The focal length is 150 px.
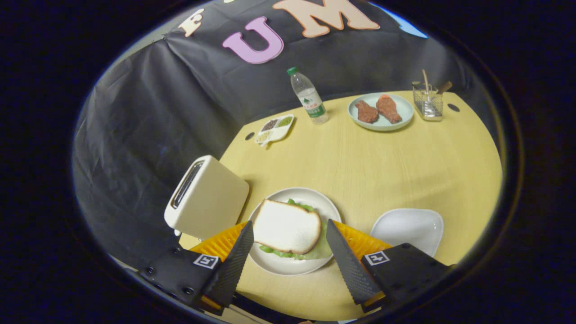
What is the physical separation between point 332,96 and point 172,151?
2.893 ft

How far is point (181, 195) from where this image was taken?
255mm

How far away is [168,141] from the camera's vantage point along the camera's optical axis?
577mm

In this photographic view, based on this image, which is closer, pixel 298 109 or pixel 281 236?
pixel 281 236

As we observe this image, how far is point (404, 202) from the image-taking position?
0.195m

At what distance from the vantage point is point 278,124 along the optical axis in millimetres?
545

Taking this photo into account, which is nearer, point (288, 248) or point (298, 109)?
point (288, 248)

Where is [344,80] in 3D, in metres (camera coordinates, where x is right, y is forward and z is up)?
(0.223, 0.488, 0.424)

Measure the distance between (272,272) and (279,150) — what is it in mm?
372

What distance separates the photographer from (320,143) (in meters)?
0.393

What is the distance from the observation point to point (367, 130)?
1.135 ft

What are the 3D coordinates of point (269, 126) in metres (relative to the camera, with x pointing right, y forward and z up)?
(-0.092, 0.570, 0.191)

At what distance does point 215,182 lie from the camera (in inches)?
11.90

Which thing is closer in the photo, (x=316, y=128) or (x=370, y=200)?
(x=370, y=200)

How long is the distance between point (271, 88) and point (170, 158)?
0.676 m

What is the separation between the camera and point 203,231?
257 mm

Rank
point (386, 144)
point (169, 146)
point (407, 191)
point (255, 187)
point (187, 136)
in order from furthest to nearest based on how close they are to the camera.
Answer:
point (187, 136) → point (169, 146) → point (255, 187) → point (386, 144) → point (407, 191)

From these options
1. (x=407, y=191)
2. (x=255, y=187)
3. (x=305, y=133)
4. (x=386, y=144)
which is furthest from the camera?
(x=305, y=133)

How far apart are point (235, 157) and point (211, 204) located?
12.60 inches

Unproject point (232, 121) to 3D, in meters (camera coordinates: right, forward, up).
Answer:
(-0.384, 0.860, 0.344)

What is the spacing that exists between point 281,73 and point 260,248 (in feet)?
2.381

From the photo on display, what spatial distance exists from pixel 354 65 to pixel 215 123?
826 mm

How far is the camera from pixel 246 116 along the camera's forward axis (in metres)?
0.818
